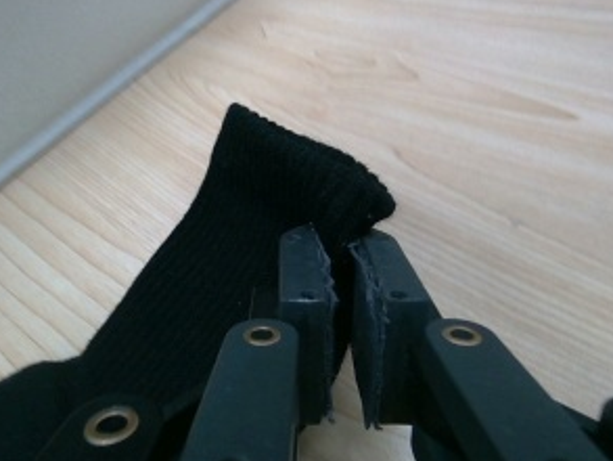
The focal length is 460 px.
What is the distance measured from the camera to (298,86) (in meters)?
0.233

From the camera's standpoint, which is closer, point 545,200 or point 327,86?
point 545,200

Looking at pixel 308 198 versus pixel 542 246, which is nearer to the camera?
pixel 308 198

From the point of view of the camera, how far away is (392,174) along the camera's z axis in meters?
0.186

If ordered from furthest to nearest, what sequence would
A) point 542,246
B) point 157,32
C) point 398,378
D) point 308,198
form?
point 157,32, point 542,246, point 308,198, point 398,378

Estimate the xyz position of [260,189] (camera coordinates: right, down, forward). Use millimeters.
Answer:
(-15, -13, 146)

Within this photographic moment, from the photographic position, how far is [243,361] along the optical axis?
0.065 m

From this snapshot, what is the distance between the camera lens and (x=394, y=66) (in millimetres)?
230

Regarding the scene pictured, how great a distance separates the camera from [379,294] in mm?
82

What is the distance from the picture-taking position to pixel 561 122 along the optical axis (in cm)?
18.8

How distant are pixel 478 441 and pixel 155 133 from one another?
0.703 feet

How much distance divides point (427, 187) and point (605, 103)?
0.279 feet

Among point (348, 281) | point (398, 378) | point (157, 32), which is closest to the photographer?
point (398, 378)

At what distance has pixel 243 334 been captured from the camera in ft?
0.236

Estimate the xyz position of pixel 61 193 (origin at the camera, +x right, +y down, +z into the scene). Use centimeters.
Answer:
(-11.7, -1.7, 21.3)

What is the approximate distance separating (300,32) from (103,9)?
107 millimetres

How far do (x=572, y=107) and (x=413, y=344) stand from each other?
0.165 metres

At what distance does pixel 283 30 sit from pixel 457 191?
0.520 ft

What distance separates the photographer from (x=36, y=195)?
0.705ft

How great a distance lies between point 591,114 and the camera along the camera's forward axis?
188 millimetres

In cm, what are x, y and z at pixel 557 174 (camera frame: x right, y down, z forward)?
(9.4, -2.1, 17.2)
